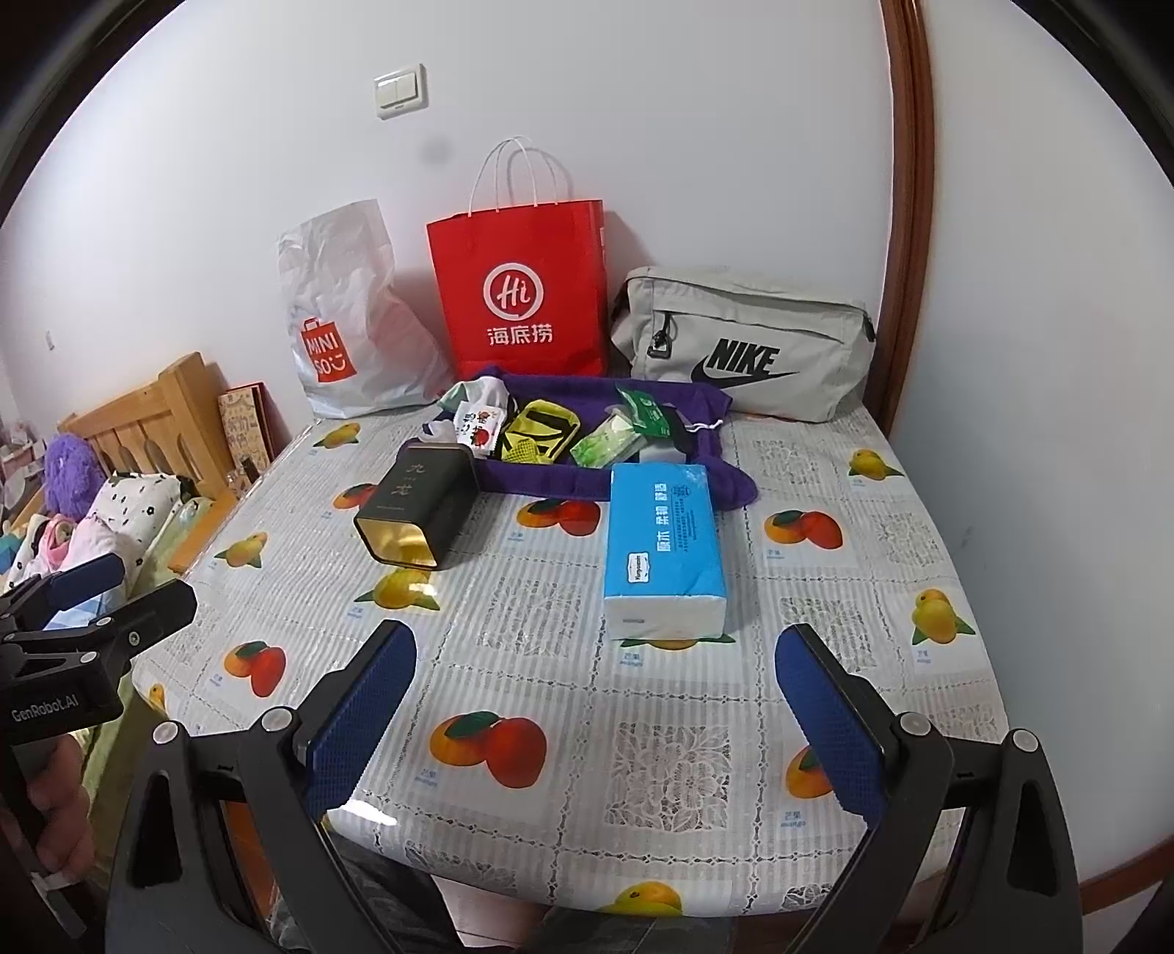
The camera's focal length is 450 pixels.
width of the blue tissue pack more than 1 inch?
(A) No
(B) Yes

(B) Yes

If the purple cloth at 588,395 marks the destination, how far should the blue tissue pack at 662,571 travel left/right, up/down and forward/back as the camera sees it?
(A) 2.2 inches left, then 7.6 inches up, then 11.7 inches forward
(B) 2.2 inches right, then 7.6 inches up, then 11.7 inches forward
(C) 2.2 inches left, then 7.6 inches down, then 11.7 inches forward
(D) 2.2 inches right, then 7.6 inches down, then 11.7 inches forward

(A) 2.2 inches left, then 7.6 inches up, then 11.7 inches forward

